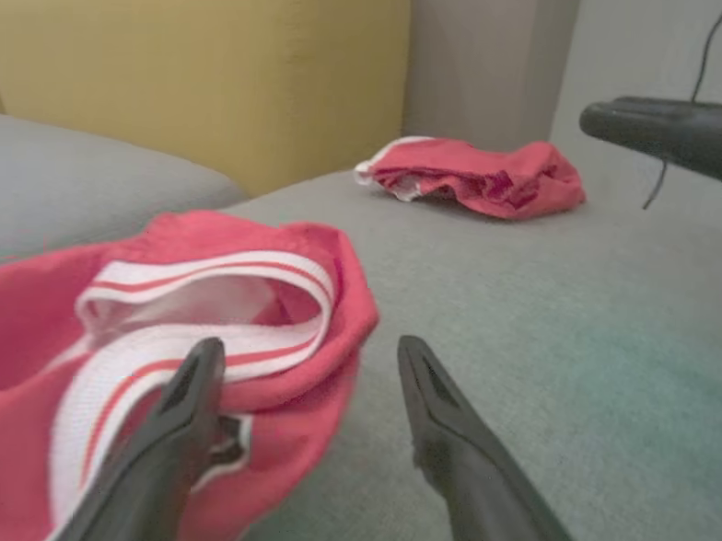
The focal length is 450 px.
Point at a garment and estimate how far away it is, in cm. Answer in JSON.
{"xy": [515, 186], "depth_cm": 34.0}
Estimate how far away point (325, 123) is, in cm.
63.5
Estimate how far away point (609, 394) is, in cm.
19.4
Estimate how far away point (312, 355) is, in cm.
11.2
